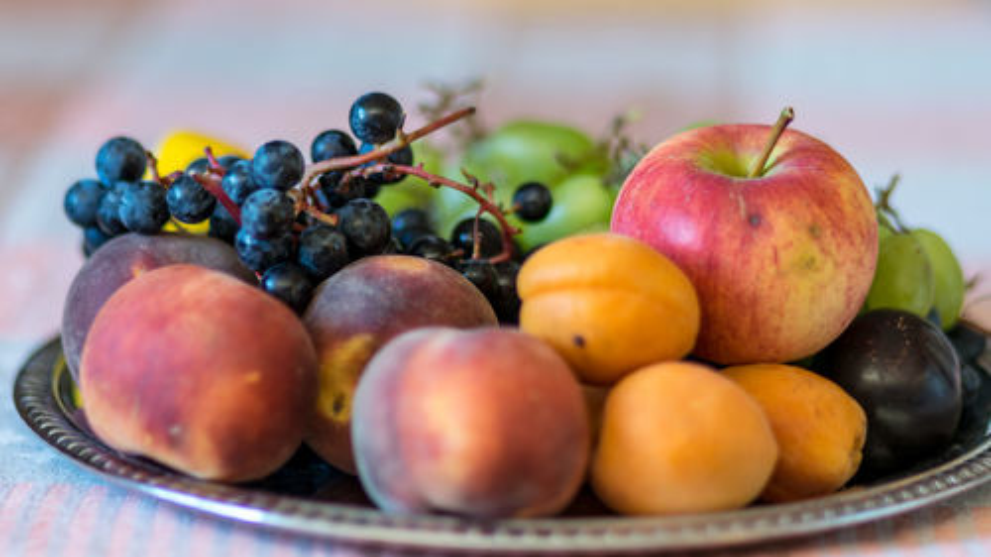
Set the gripper width for the red apple at (758, 236): how wide is it?
8 cm
need width of the orange apricot at (680, 443)
5 cm
Across, is the peach at (470, 425) bigger than 9 cm?
no
length the dark plum please
5 cm
